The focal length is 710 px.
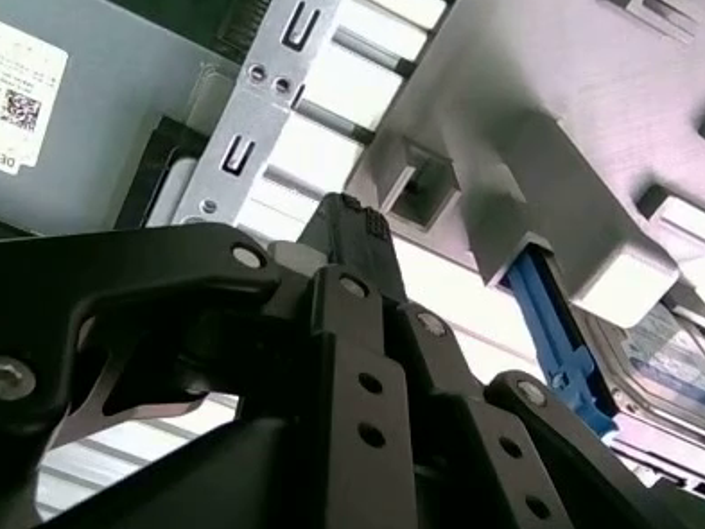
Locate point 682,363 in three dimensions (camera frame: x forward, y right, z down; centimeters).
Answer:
(32.9, 14.8, 4.5)

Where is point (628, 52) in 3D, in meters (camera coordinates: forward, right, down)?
(0.349, 0.130, -0.100)

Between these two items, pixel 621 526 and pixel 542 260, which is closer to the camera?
pixel 621 526

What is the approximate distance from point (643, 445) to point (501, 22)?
0.647ft

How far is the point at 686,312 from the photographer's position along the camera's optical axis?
382 millimetres

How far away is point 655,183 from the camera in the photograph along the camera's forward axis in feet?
1.260

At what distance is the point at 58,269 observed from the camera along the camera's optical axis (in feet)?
0.295

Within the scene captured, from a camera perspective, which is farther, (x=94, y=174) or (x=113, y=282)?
(x=94, y=174)

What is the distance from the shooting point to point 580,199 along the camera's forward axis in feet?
0.944

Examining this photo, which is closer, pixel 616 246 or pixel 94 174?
pixel 94 174

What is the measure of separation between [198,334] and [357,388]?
3.1cm

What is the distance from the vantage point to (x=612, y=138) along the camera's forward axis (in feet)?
1.219

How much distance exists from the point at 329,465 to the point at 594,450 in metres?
0.056

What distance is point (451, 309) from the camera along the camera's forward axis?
0.429 meters

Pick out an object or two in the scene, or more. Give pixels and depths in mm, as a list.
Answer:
- disk (673,377): 309 mm

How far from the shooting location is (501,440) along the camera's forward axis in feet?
0.321

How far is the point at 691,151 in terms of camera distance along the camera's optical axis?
0.376 m

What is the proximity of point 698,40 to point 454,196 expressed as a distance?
0.445ft
